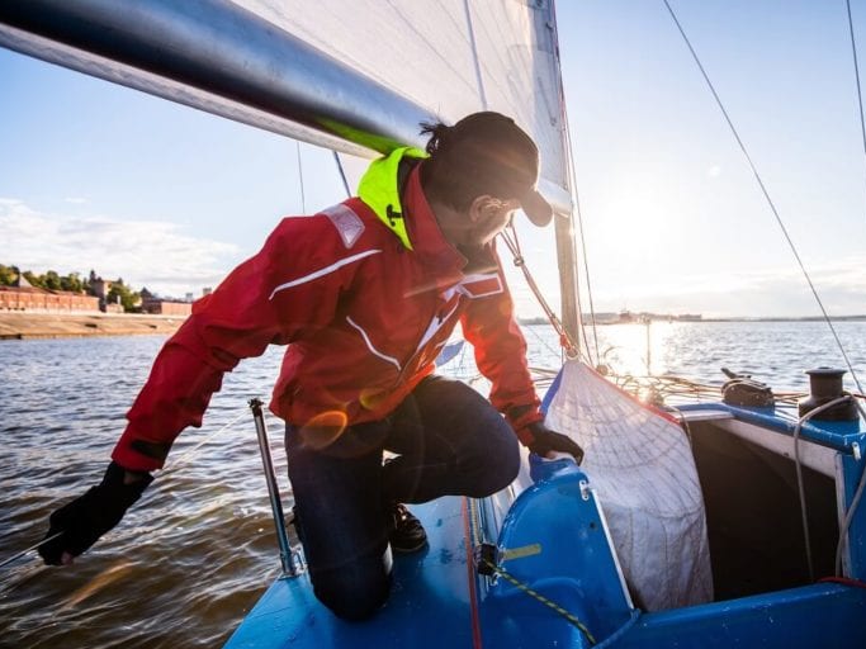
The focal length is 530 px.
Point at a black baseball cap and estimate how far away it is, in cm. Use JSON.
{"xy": [500, 160], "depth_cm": 95.9}
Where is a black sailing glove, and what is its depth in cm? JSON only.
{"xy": [91, 514], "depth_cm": 76.0}
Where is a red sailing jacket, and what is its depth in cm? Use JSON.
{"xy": [337, 325], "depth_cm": 108.3}
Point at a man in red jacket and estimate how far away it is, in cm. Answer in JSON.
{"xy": [363, 359], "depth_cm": 110.4}
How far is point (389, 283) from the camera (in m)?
1.058
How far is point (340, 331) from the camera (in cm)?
108.8
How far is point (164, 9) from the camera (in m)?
0.594
